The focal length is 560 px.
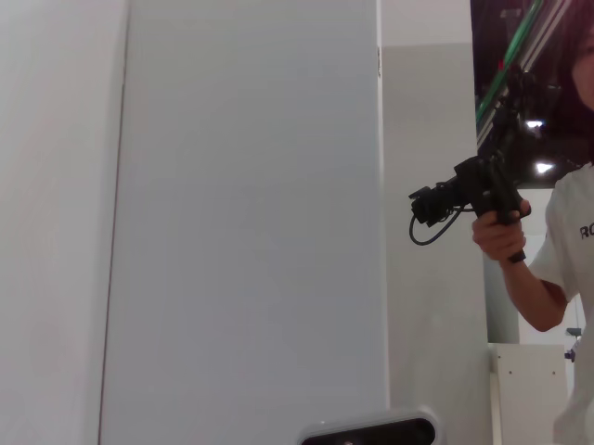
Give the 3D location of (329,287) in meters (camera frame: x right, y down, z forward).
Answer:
(0.054, 0.086, 0.781)

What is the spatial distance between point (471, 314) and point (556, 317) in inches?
30.43

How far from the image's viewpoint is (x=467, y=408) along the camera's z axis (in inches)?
68.10

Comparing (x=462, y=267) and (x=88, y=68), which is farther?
(x=462, y=267)

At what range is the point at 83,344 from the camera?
0.731m

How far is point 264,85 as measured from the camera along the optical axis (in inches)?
33.45

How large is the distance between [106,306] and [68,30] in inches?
14.50

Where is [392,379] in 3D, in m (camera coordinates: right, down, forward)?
(0.313, 0.479, 1.761)

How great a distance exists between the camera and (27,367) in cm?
61.1

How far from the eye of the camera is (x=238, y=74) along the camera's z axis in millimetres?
857

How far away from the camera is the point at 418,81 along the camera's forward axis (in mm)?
2012

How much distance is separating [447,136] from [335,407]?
55.52 inches

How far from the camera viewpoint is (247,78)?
0.854 metres

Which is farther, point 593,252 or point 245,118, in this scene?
point 593,252

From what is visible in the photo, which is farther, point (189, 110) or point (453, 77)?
point (453, 77)

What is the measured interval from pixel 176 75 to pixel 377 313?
46.4 cm

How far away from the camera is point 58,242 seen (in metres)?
0.678

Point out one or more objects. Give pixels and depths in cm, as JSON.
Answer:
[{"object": "person", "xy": [557, 269], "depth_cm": 107.3}, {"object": "pale wall panel", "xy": [250, 213], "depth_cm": 81.1}]
